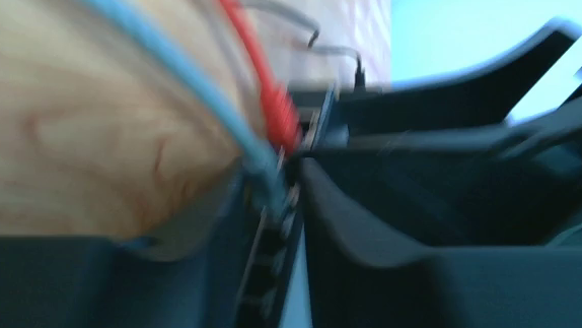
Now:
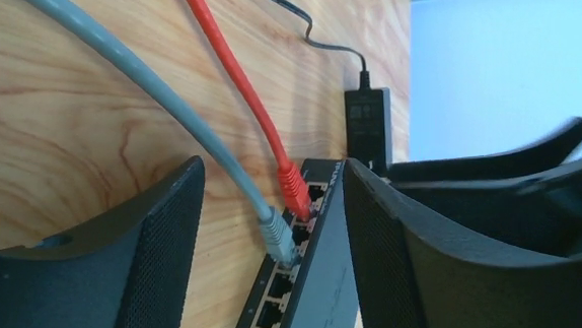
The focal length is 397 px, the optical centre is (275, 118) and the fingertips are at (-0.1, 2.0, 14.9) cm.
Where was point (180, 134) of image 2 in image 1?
[207, 145]
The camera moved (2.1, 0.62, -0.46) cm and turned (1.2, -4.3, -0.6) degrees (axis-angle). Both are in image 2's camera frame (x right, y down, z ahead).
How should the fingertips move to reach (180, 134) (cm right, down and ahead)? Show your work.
In image 1: (207, 145)
Lens distortion: small
With the camera's turn undone = (207, 145) rotated by (-1.2, 4.3, 0.6) degrees = (237, 153)
Shift in x = 237 - 180 = 57 px
Pixels from centre = 237 - 275 = -38 px
Depth = (focal length * move right - pixels from centre * move ahead) / shift = (397 * 2.1 - (-38) * (-0.46)) / 57 = (833.7 - 17.48) / 57 = 816.22 / 57 = 14.3 cm
Right of the camera = (x - centre x) * depth / focal length = (180 - 275) * 14.3 / 397 = -3.4 cm
Down from the camera = (y - centre y) * depth / focal length = (134 - 118) * 14.3 / 397 = 0.6 cm
Offset = (right, down, depth) - fingertips = (-3.4, 0.6, 14.3) - (-0.1, 2.0, 14.9) = (-3.3, -1.4, -0.6) cm
If I closed now, would that point be between the fingertips? maybe
